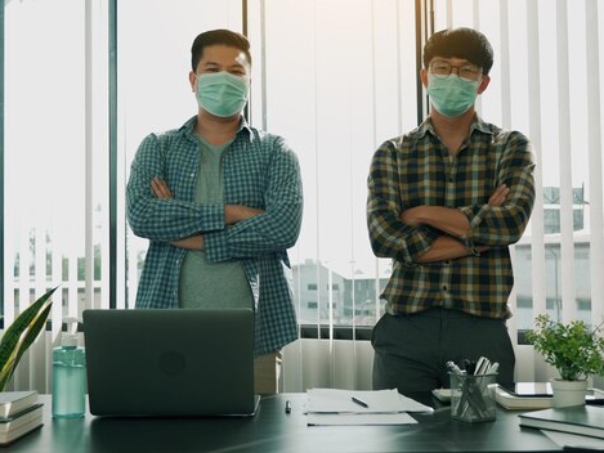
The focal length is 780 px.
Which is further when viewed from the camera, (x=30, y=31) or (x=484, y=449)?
(x=30, y=31)

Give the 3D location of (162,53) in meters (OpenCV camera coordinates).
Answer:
(-0.68, -0.85, 3.80)

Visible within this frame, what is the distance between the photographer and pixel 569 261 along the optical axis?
300 centimetres

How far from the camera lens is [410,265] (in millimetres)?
2328

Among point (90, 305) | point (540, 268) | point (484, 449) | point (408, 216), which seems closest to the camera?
point (484, 449)

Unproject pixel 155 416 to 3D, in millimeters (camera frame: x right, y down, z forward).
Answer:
(-306, 396, 1624)

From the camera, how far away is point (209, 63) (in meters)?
2.61

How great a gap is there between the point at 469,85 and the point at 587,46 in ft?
2.79

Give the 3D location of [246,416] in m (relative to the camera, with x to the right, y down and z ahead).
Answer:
(-0.12, 0.40, 1.64)

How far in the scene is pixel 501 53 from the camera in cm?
313

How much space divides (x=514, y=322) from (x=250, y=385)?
5.83 feet

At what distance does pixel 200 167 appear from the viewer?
2624 mm

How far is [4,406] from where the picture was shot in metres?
1.47

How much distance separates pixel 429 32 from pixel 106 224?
6.00ft

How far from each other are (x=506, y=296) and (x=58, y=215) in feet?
8.30

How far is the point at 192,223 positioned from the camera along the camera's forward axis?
7.99 feet

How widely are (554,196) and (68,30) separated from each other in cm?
256

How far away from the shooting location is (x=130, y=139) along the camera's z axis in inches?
151

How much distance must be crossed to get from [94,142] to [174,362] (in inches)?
101

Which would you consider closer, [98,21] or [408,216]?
[408,216]

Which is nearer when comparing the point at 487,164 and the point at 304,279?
the point at 487,164

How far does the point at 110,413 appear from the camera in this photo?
1.63 m

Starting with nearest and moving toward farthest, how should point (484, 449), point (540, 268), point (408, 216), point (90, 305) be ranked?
point (484, 449) → point (408, 216) → point (540, 268) → point (90, 305)
